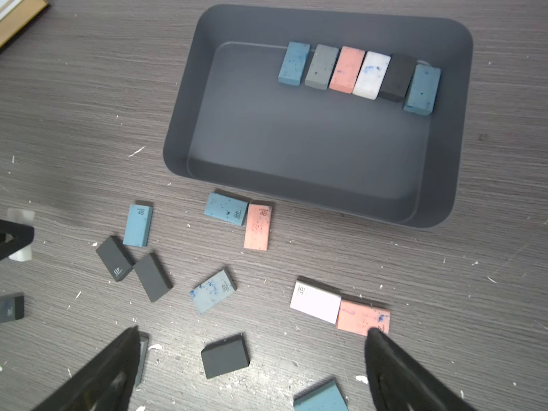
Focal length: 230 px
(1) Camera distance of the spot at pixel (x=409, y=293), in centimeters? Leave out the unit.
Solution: 22.8
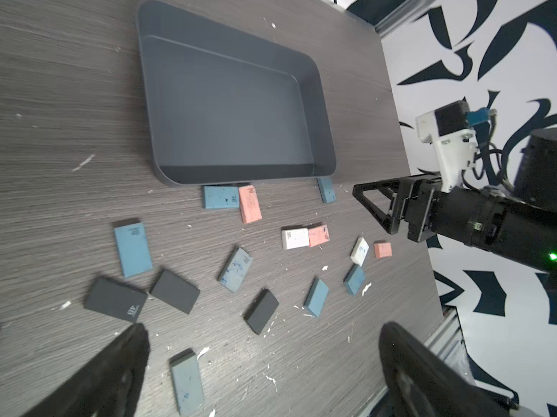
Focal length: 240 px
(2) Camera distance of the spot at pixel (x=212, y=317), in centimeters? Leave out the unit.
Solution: 26.8
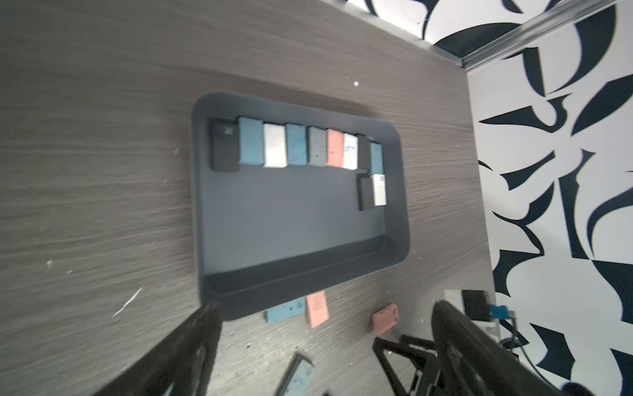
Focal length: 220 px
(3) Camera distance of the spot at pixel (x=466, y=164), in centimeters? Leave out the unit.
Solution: 53.8
